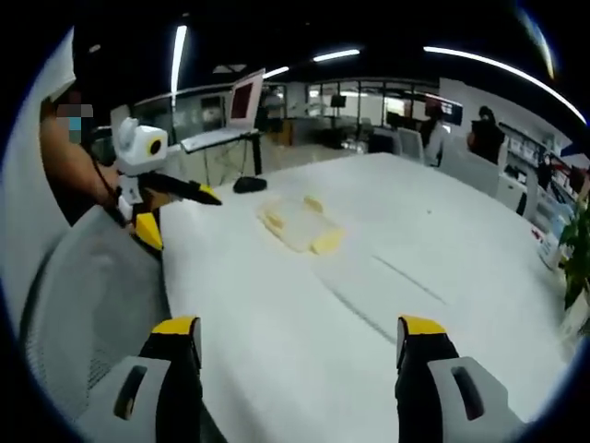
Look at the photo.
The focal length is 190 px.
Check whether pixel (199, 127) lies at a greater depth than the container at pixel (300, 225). yes
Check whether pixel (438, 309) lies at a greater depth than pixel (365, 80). no
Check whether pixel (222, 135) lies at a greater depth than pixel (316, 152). no
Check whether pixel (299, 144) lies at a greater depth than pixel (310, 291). yes
